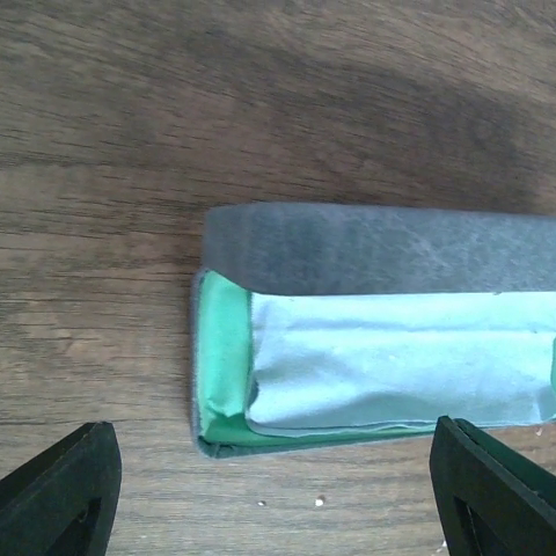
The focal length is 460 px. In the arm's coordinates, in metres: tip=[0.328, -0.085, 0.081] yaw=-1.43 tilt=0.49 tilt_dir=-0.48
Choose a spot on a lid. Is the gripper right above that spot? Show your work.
Lid: pixel (272, 248)
Where the gripper would land: (218, 372)
Offset right in the image ≈ -0.003 m
Offset up in the image ≈ 0.041 m
Image right, in the arm's axes = (cos(yaw), sin(yaw)) = (cos(-1.43), sin(-1.43)) = (0.140, -0.990)
Image up, in the arm's axes = (-sin(yaw), cos(yaw)) = (0.990, 0.140)
Move = offset right * image right + offset up * image up = -0.003 * (0.140, -0.990) + 0.041 * (0.990, 0.140) = (0.040, 0.009) m
Target = tip + move = (0.328, -0.085) + (0.040, 0.009) = (0.368, -0.076) m
Distance to move = sqrt(0.040^2 + 0.009^2) = 0.041 m
Lined up (within 0.02 m)? 0.041 >= 0.02, so no
